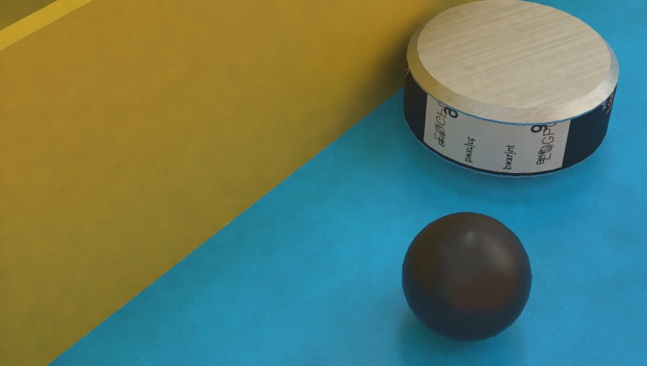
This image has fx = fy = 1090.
In the depth comparison of the surface at (145, 174) and the can at (509, 88), the closer one is the surface at (145, 174).
From the viewpoint, the surface at (317, 46) is farther than the ball at (466, 277) by approximately seven centimetres.
Taking the surface at (123, 100) as the reference, the surface at (560, 155) is farther away by nine centimetres.
The photo places the surface at (355, 302) at a depth of thirty-eight centimetres.
The distance from the camera to the surface at (642, 46) is fifty centimetres.
The estimated distance from the ball at (466, 277) to the can at (509, 88) is ten centimetres.
